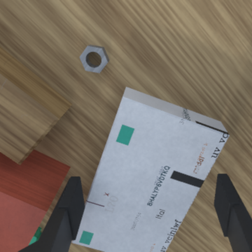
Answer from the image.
The nut @ <89, 64> sits 14.3 centimeters from the camera.
Pixel <188, 70> lies at a distance from the box @ <148, 175> of about 6.3 centimeters.
The picture puts pixel <82, 88> at a depth of 15.3 centimeters.
Relative to the camera, pixel <62, 47> sits at a depth of 14.5 centimeters.
Measured from the camera, the box @ <148, 175> is 14.8 centimeters away.
